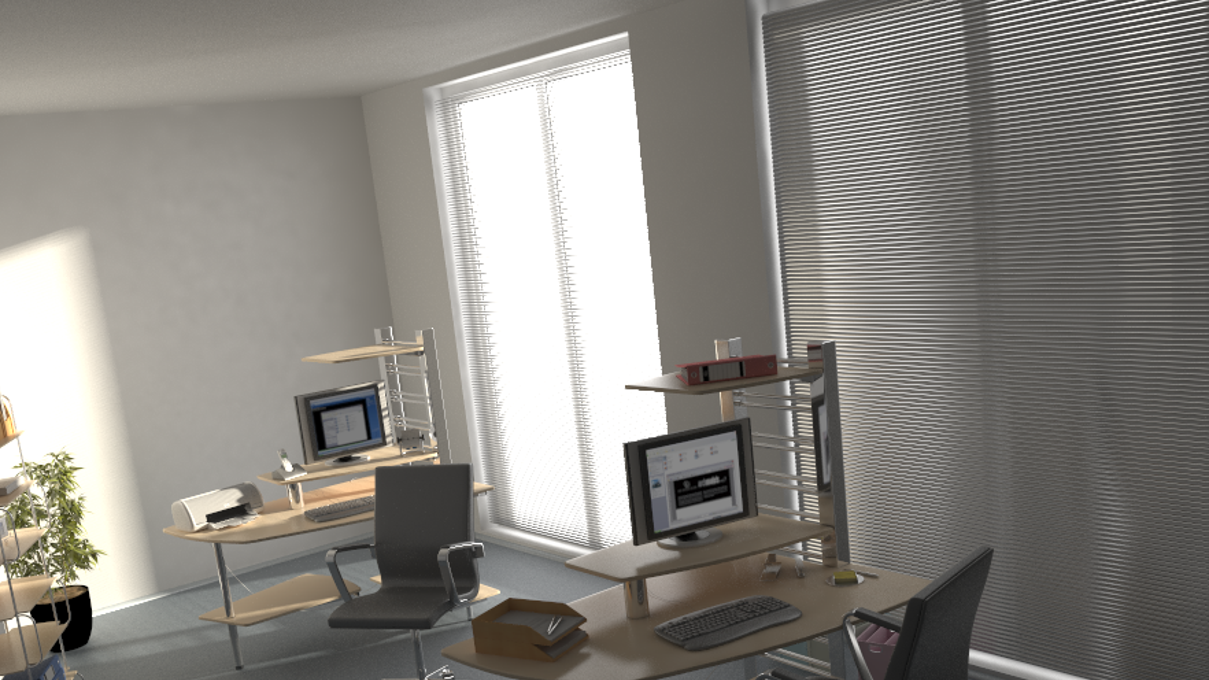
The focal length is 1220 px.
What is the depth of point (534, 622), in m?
4.036
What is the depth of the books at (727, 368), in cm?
440.8
